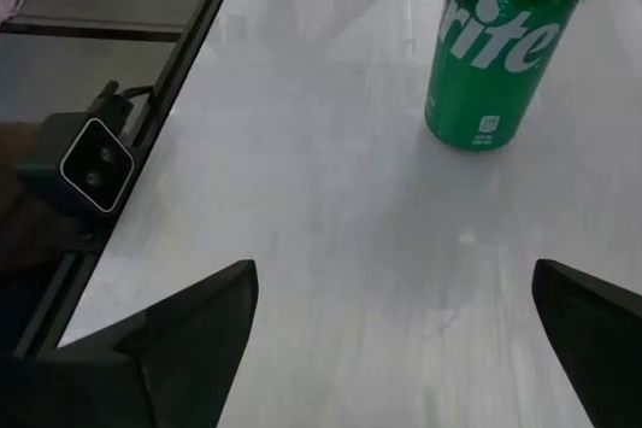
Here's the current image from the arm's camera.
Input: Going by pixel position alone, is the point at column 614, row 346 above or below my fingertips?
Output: Below
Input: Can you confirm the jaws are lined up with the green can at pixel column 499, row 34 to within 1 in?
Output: Nope
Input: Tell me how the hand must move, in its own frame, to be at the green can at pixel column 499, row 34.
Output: 2.2 in to the right, 2.8 in up, 4.4 in forward
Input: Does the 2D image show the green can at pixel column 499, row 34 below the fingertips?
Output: Nope
